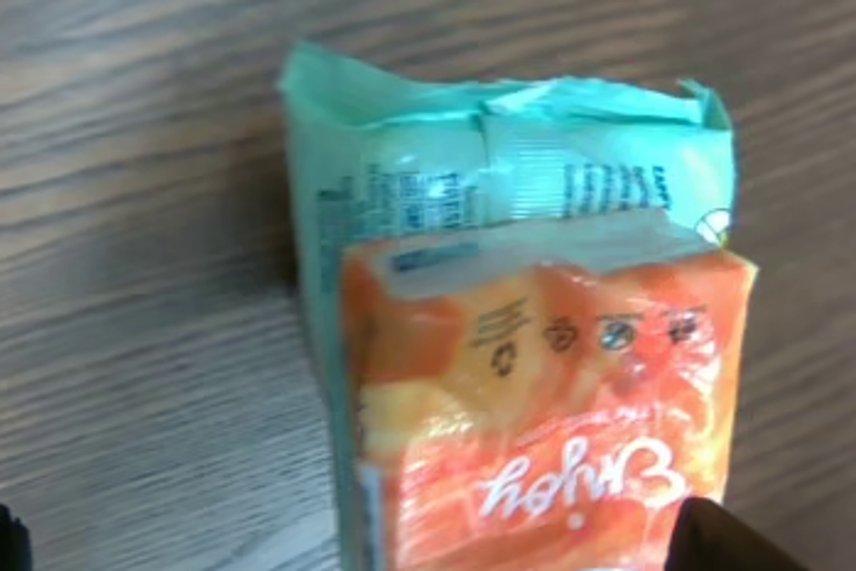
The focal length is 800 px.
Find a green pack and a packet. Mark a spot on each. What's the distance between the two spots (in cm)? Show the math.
Green pack: pixel (481, 153), depth ≈ 12.1 cm
Packet: pixel (543, 334), depth ≈ 10.8 cm
Offset in the image plane ≈ 2.7 cm
Depth offset = 12.1 − 10.8 = 1.3 cm
Total distance = √(offset in the image plane² + depth offset²) = √(2.7² + 1.3²) = 3.0 cm
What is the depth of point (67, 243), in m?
0.23
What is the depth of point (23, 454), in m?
0.24
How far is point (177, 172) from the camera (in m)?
0.23
